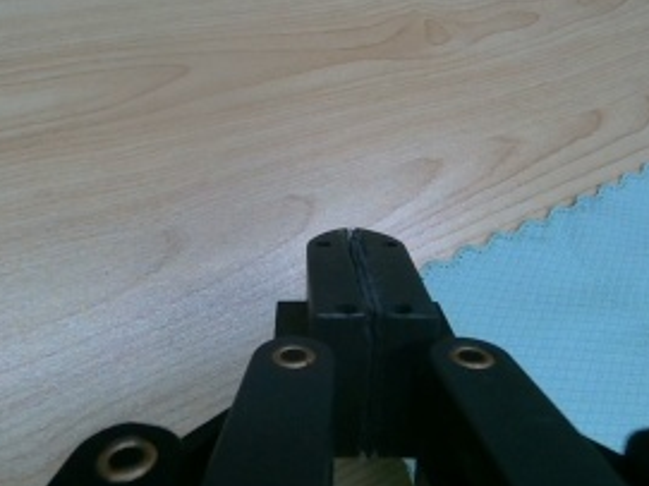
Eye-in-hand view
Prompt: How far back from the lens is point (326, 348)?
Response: 75 millimeters

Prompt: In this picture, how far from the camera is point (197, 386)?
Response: 128 millimeters

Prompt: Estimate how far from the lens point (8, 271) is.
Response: 130 millimeters

